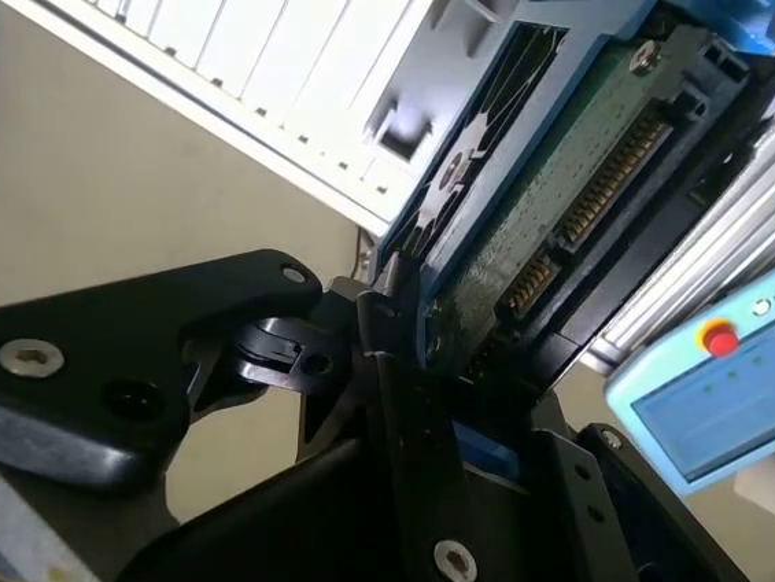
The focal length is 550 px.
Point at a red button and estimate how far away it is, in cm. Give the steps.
Location: (720, 339)
Endpoints: (709, 351), (733, 327)
Span in pixels = √((733 - 709)² + (351 - 327)²) = 34 px
True span ≈ 3.2 cm
Distance from the camera = focal length · true span / span in pixels = 550 · 3.2 / 34 = 51.8 cm
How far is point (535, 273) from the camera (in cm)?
10.8
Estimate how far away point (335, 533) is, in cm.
7.2
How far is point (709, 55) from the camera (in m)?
0.09
